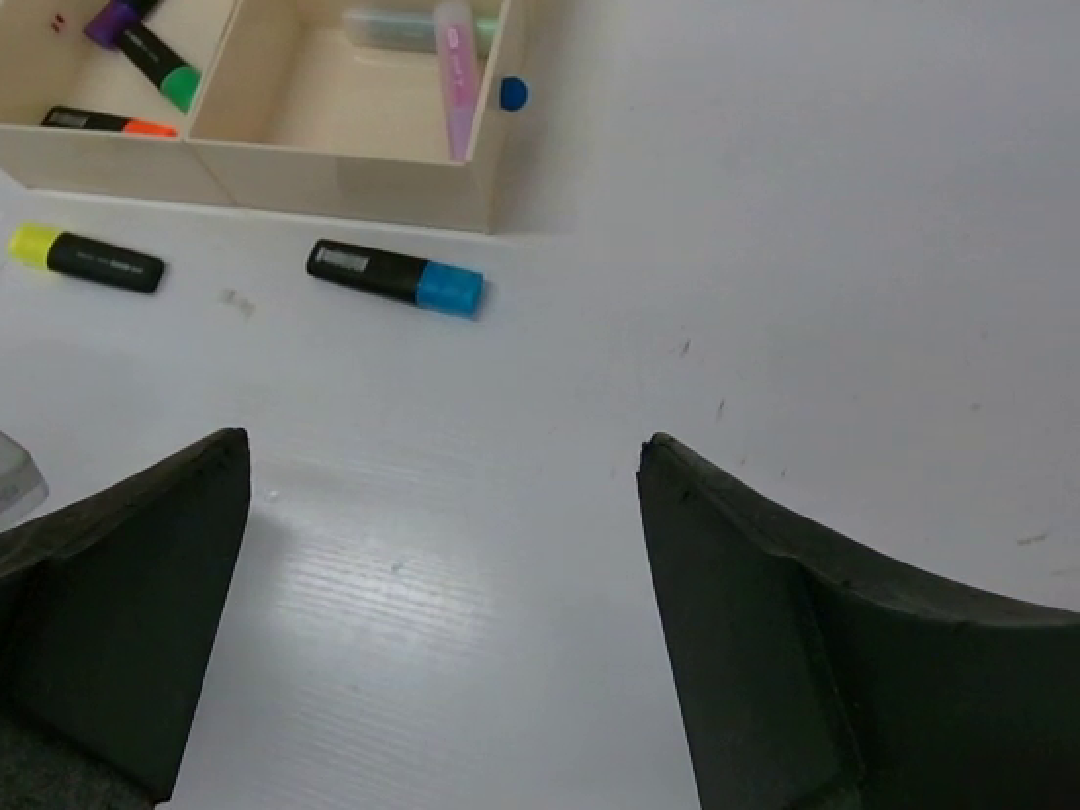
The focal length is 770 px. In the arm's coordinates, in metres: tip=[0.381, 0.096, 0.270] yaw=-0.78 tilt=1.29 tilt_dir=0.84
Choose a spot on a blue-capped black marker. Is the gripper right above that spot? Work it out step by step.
Blue-capped black marker: at (435, 286)
Spot straight below the gripper: (550, 591)
Error right in the image ≈ -0.057 m
Error up in the image ≈ 0.162 m
Image right, in the arm's axes = (cos(yaw), sin(yaw)) = (cos(-0.78), sin(-0.78)) = (0.711, -0.703)
Image up, in the arm's axes = (-sin(yaw), cos(yaw)) = (0.703, 0.711)
Move = error right · image right + error up · image up = -0.057 · (0.711, -0.703) + 0.162 · (0.703, 0.711) = (0.073, 0.155) m
New position = tip + move = (0.381, 0.096) + (0.073, 0.155) = (0.454, 0.251) m
Distance to move = √(0.073² + 0.155²) = 0.171 m
Lined up (within 0.02 m)? 0.171 ≥ 0.02, so no
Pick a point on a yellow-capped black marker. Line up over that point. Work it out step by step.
Yellow-capped black marker: at (44, 247)
Spot straight below the gripper: (550, 591)
Error right in the image ≈ -0.311 m
Error up in the image ≈ 0.210 m
Image right, in the arm's axes = (cos(yaw), sin(yaw)) = (cos(-0.78), sin(-0.78)) = (0.711, -0.703)
Image up, in the arm's axes = (-sin(yaw), cos(yaw)) = (0.703, 0.711)
Move = error right · image right + error up · image up = -0.311 · (0.711, -0.703) + 0.210 · (0.703, 0.711) = (-0.073, 0.368) m
New position = tip + move = (0.381, 0.096) + (-0.073, 0.368) = (0.308, 0.464) m
Distance to move = √((-0.073)² + 0.368²) = 0.375 m
Lined up to begin with (within 0.02 m)? 0.375 ≥ 0.02, so no
